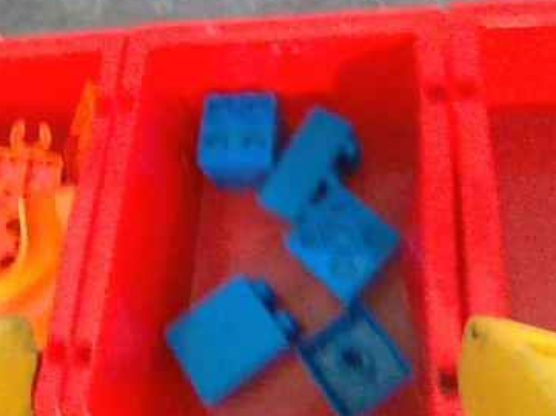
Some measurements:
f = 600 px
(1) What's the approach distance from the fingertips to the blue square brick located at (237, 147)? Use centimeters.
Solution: 15.0 centimeters.
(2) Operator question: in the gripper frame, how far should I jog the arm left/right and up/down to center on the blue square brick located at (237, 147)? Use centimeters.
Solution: Left 0.4 centimeters / down 4.6 centimeters.
